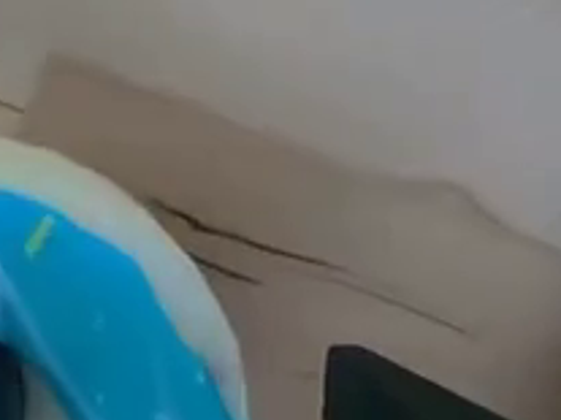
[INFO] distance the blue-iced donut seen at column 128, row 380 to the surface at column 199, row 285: 0.5 in
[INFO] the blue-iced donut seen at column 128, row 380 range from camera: 3.9 in
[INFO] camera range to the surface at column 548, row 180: 5.6 in
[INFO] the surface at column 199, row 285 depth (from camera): 4.1 in
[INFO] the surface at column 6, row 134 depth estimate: 4.6 in
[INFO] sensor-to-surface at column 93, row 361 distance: 3.9 in
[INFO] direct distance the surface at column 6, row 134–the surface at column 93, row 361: 1.4 in
